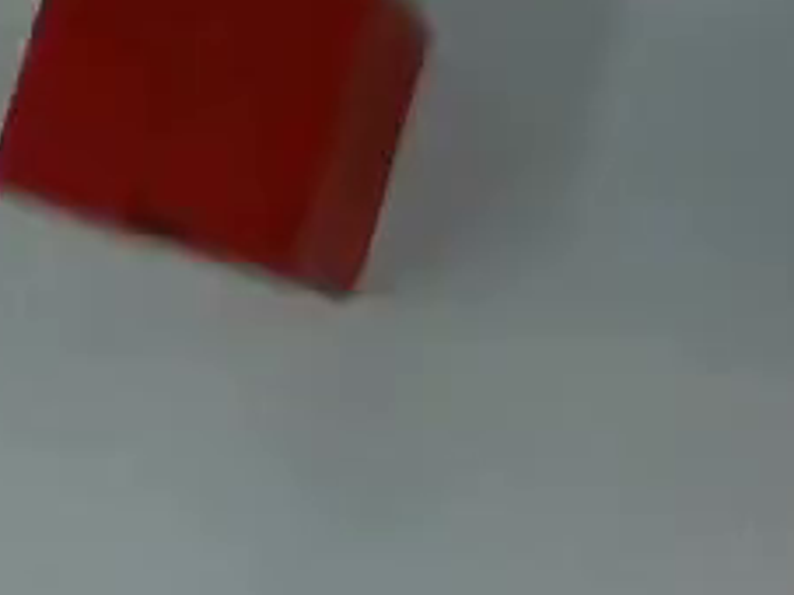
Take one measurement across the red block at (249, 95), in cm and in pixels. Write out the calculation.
Real size ≈ 6.4 cm
Edge pixels: (36, 32), (398, 140)
Apparent size = √((398 − 36)² + (140 − 32)²) = 378 px
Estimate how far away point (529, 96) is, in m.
0.36
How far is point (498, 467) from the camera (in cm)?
35.0
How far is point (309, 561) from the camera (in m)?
0.36
